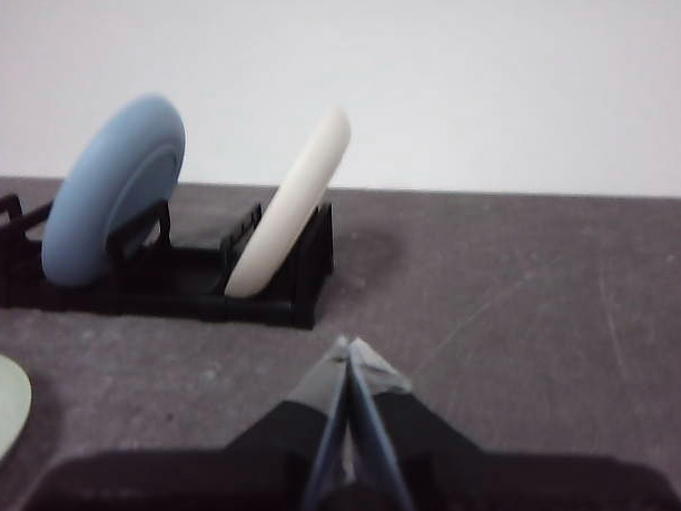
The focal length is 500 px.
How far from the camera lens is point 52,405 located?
360 mm

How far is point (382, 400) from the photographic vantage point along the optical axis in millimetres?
97

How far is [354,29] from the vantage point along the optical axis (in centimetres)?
69.9

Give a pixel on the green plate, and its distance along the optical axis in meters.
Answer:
(1, 410), 0.338 meters

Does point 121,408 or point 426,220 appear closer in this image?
point 121,408

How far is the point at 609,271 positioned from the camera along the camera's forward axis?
0.529 meters

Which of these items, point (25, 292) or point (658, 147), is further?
point (658, 147)

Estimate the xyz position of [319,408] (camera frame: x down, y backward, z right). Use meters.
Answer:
(0.029, -0.094, -0.004)

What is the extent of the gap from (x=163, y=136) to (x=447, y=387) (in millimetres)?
319

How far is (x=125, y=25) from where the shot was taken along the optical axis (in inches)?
28.82

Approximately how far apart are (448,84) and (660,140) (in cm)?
31.1

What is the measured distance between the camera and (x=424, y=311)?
0.465 metres

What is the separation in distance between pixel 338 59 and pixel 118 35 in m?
0.323

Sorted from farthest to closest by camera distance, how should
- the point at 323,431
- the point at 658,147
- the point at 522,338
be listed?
the point at 658,147 > the point at 522,338 > the point at 323,431

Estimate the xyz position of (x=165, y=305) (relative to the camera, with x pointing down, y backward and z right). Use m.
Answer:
(0.045, -0.456, -0.158)

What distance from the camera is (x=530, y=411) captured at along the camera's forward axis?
346 millimetres

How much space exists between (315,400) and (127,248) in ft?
1.433

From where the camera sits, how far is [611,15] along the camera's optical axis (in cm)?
65.3
